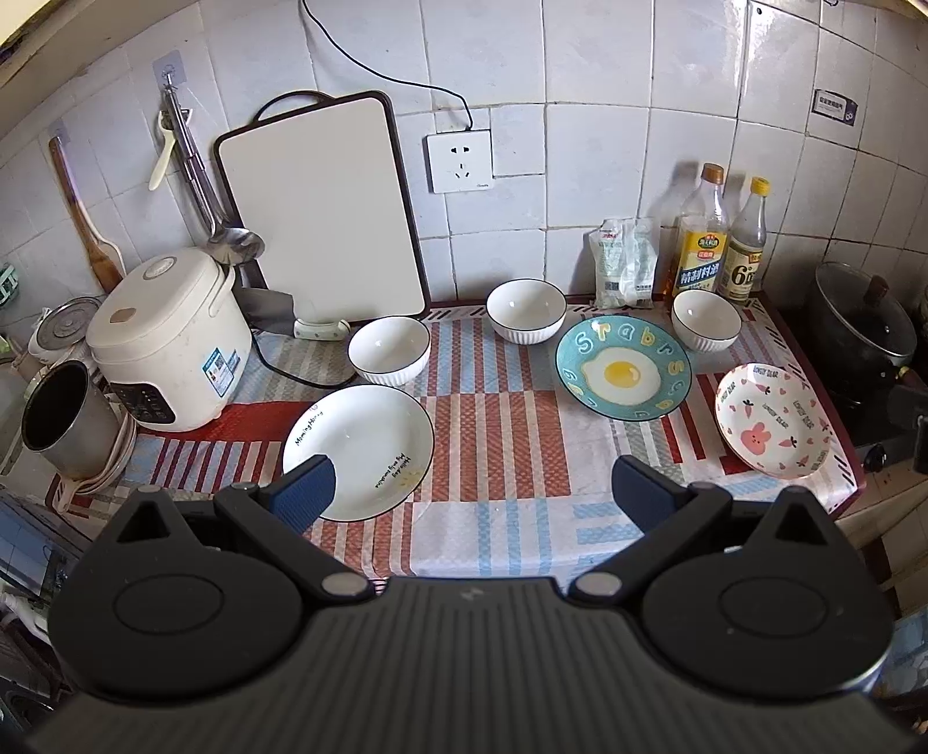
Query: To reach the large white plate @ (375, 433), which way would the carrot-patterned plate @ (771, 420) need to slide across the image, right or left?
Result: left
Query: Is the width of the bowl @ (526, 310) small enough for fingers that open to 20 cm?
Result: yep
Query: To reach the bowl @ (526, 310), does the large white plate @ (375, 433) need to go left or right, judging by the image?
Result: right
